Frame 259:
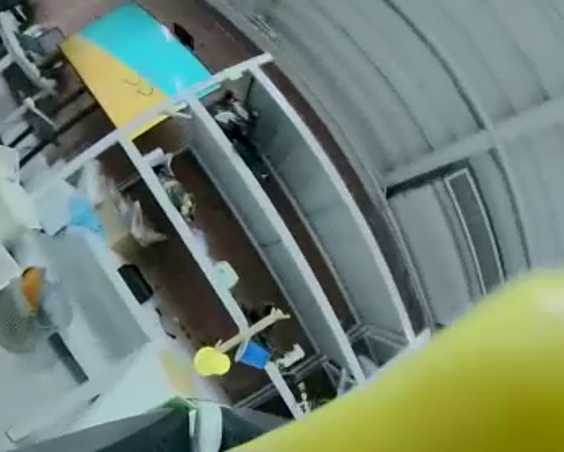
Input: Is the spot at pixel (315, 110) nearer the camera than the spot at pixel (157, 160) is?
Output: No
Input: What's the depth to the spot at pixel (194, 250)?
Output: ~114 cm
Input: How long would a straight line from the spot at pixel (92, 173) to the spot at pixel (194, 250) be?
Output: ~76 cm
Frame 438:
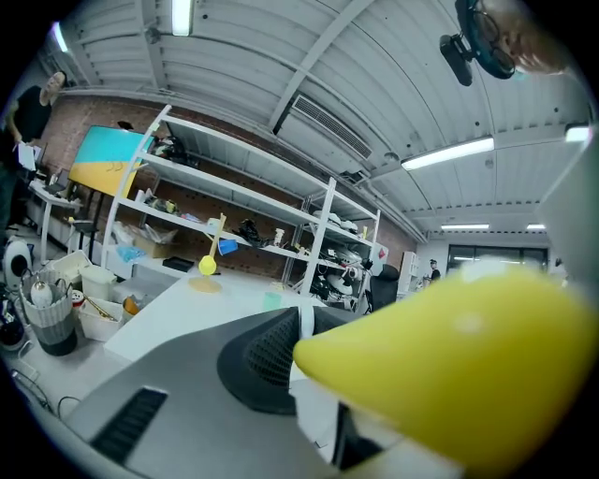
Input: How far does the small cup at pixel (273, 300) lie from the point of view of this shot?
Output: ~47 cm
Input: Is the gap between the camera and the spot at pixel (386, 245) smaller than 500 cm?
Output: Yes
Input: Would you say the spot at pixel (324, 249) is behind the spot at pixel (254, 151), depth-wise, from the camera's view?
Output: Yes
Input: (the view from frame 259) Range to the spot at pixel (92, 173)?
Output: ~112 cm
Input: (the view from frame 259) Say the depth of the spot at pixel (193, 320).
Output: ~166 cm
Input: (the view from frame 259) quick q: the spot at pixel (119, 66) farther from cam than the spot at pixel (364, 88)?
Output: No
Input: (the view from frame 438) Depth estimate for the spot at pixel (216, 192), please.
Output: ~142 cm
